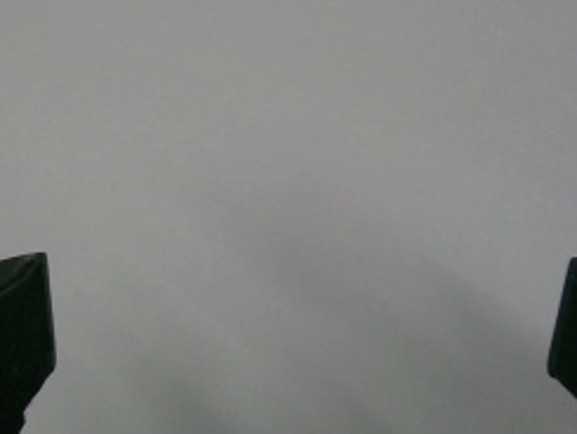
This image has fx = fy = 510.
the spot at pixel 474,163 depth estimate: 18.9 cm.
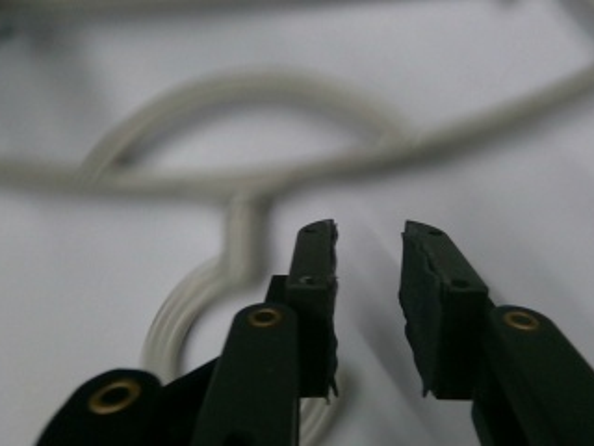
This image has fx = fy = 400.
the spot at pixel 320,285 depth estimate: 7.5 cm.
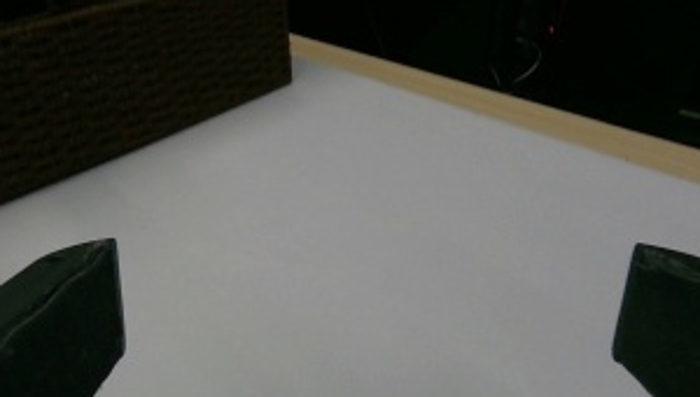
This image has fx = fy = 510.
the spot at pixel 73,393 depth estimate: 7.3 cm.
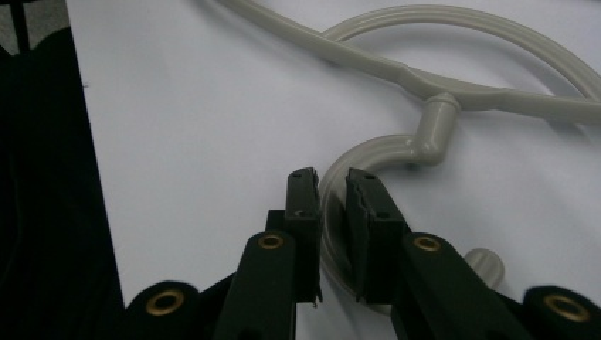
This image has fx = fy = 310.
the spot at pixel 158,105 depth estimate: 16.0 cm.
